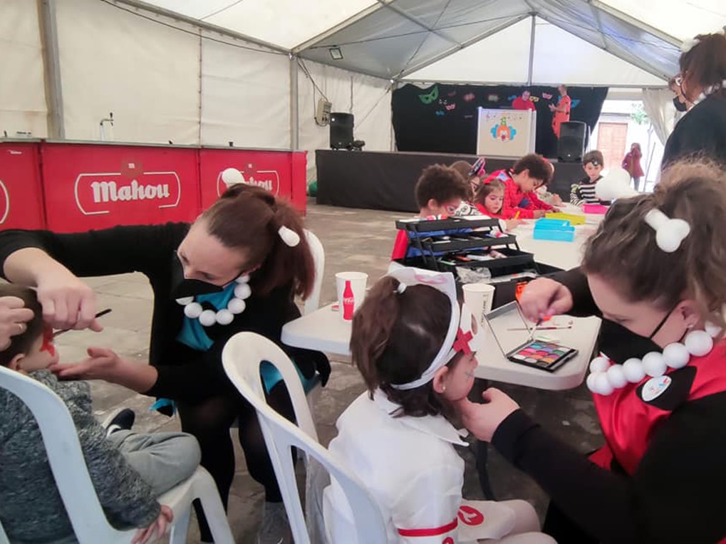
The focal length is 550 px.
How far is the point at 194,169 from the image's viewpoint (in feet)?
22.0

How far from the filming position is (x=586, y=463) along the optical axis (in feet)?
2.86

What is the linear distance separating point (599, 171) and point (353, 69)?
8.09 metres

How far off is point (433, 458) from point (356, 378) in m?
1.91

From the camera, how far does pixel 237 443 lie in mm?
2288

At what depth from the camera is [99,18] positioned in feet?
22.9

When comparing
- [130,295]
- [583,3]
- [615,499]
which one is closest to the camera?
[615,499]

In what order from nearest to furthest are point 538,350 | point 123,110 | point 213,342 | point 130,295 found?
point 538,350 → point 213,342 → point 130,295 → point 123,110

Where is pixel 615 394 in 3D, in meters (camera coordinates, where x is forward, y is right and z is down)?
(1.02, 0.46, 0.23)

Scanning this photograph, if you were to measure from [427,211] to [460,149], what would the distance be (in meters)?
12.0

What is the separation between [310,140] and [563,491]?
11.6m

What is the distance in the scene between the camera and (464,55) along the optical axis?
1326 centimetres

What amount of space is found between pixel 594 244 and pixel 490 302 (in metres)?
0.69

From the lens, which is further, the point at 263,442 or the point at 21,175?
the point at 21,175

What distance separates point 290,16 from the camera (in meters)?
9.39

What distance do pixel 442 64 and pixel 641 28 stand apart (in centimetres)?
591

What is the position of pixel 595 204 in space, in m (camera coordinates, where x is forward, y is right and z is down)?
(4.77, 2.01, -0.58)

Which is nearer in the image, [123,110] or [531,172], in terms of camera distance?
[531,172]

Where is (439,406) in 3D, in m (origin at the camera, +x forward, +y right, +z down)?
(1.07, 0.15, 0.26)

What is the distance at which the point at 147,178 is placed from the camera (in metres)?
6.03

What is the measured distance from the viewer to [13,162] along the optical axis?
4.75 meters

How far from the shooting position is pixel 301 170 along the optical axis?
8728mm

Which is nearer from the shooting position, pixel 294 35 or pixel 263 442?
pixel 263 442
